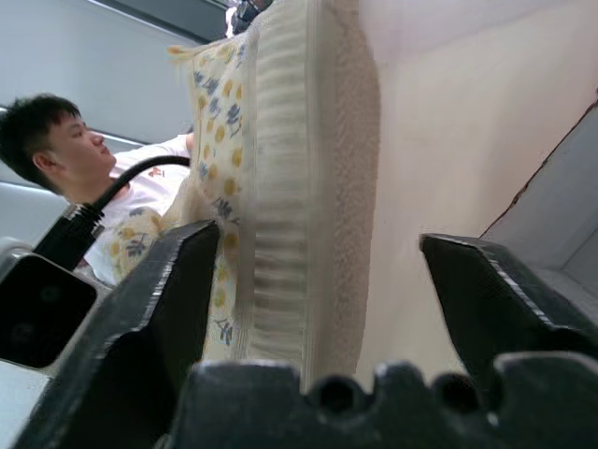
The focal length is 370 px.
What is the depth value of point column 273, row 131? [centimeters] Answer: 9.8 cm
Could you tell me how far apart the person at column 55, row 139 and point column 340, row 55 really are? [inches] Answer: 39.5 in
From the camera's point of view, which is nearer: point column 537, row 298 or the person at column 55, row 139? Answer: point column 537, row 298
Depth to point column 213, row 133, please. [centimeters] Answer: 12.7 cm
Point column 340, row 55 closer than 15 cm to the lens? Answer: yes
